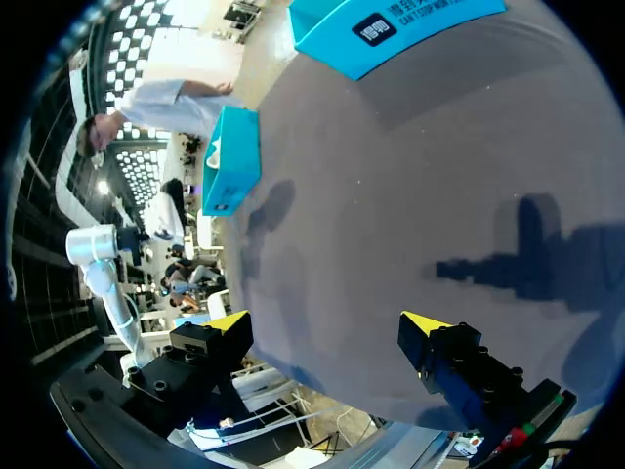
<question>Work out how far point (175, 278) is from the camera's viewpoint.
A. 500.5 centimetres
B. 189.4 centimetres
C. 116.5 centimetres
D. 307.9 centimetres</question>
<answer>D.</answer>
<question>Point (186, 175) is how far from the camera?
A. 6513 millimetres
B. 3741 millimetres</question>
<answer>A.</answer>
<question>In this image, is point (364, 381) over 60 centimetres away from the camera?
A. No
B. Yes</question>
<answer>A.</answer>
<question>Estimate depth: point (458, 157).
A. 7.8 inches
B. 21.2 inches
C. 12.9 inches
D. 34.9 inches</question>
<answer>A.</answer>
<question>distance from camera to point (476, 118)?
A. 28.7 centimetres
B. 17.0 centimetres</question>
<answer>B.</answer>
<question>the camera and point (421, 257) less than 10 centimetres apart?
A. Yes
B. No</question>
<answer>B.</answer>
